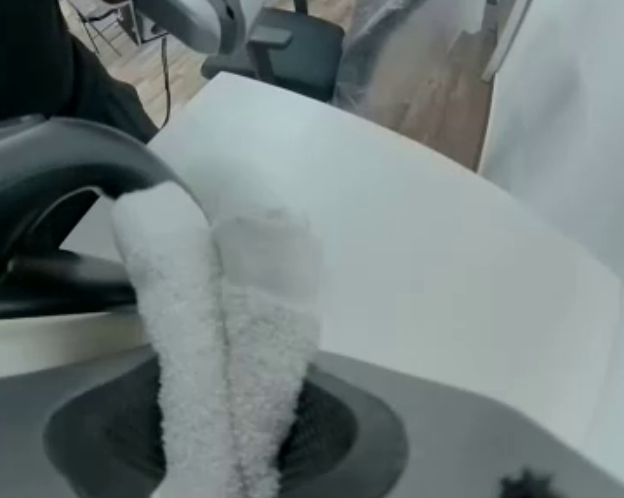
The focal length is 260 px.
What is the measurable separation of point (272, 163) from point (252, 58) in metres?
0.53

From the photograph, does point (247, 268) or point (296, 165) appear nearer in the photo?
point (247, 268)

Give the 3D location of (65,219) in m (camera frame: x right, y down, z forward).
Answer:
(-0.298, -0.026, 0.229)

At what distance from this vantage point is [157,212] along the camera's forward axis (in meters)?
0.08

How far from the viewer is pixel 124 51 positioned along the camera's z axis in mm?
1346

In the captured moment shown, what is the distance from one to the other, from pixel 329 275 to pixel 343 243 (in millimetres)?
31

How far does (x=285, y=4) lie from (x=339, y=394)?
2632 millimetres

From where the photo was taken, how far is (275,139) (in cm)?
26.7

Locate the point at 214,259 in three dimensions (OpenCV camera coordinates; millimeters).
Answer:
(-31, 4, 82)

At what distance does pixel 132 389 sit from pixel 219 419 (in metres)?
0.03

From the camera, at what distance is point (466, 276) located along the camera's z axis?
0.793 ft

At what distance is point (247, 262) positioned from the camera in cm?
8.2

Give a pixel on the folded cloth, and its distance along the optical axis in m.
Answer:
(225,340), 0.079 m

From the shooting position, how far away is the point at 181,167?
25.2 centimetres

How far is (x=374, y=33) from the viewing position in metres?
0.55

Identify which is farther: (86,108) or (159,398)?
(86,108)

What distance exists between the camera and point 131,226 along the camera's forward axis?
2.85 inches

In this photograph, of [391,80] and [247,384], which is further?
[391,80]
